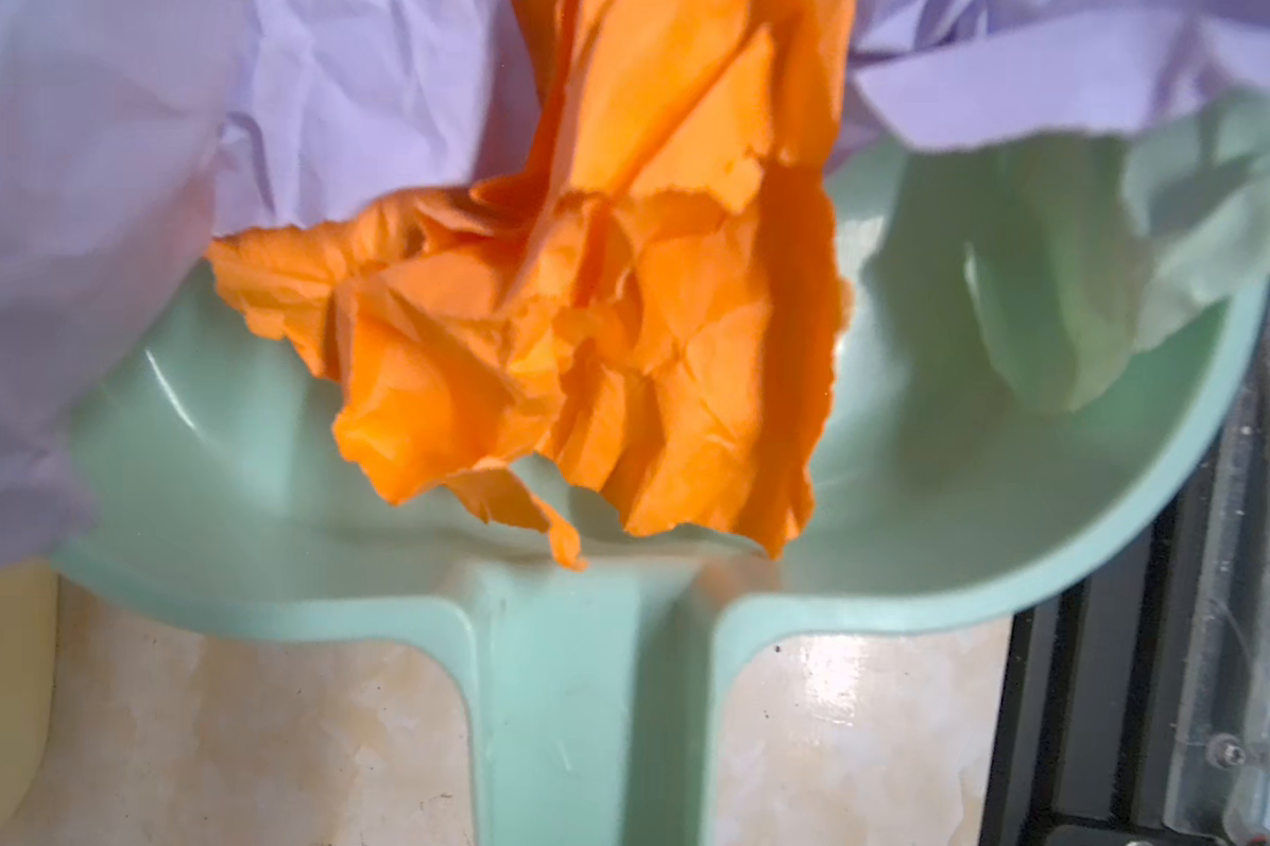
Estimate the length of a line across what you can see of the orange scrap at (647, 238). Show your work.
True size ≈ 5.7 cm
Opposite edges: (316, 226), (832, 245)
Apparent size = √((832 − 316)² + (245 − 226)²) = 516 px
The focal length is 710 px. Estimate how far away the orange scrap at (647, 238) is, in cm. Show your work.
Distance from the camera = focal length × true size ÷ apparent size = 710 × 5.7 ÷ 516 = 7.8 cm
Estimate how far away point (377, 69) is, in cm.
7.9
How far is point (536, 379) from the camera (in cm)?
8.0
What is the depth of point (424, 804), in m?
0.267
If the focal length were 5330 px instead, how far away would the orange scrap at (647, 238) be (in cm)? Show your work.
Distance from the camera = focal length × true size ÷ apparent size = 5330 × 5.7 ÷ 516 = 58.9 cm
